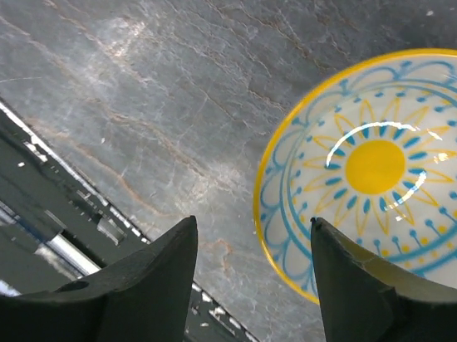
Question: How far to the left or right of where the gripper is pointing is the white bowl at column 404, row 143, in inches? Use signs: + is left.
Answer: -3.2

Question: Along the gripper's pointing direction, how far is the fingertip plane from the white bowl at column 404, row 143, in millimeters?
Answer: 48

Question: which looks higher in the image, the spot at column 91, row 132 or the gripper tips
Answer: the spot at column 91, row 132

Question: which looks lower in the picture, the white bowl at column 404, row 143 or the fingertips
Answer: the fingertips

